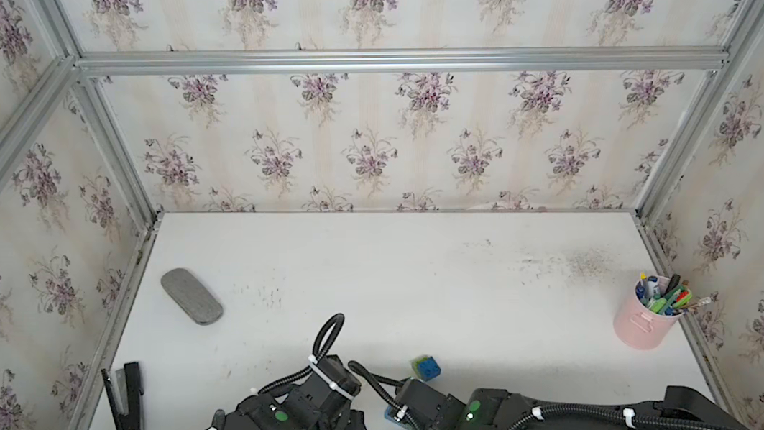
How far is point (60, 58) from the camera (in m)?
0.915
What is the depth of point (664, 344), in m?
1.002
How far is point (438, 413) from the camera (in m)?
0.661
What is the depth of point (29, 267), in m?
0.864
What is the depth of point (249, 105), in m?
1.054
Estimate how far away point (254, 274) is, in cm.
110.9
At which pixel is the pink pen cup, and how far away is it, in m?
(637, 325), 0.945 m
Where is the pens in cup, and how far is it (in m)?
(655, 293), 0.963 m
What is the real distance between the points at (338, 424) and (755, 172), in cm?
85.6
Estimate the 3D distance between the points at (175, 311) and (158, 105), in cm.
41.0
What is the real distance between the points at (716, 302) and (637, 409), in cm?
68.4
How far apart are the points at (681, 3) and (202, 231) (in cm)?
105.7
